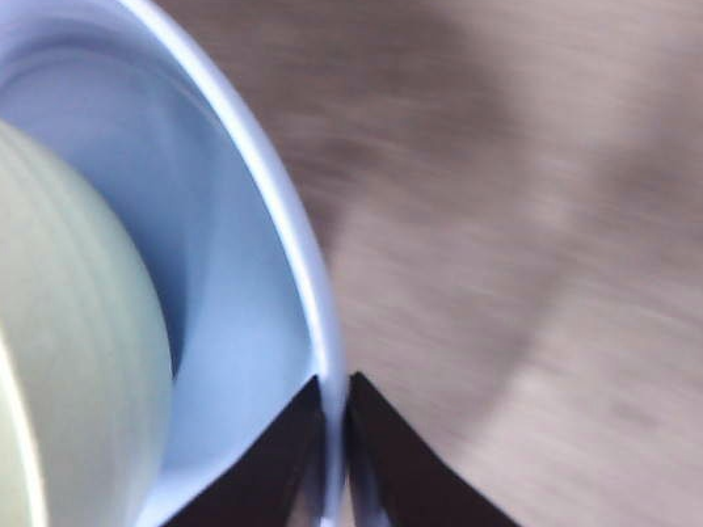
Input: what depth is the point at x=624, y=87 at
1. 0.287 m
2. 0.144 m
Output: 2.
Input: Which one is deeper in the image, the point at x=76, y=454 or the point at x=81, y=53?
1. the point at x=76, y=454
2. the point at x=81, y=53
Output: 2.
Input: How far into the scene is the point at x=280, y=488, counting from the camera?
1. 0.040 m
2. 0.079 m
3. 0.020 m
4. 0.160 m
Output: 2.
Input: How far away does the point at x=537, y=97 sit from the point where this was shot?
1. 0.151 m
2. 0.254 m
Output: 1.
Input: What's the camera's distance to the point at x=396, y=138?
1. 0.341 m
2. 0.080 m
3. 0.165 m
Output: 3.
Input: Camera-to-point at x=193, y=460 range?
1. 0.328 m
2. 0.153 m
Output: 2.
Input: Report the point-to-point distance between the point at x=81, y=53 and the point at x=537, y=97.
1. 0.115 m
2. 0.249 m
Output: 1.
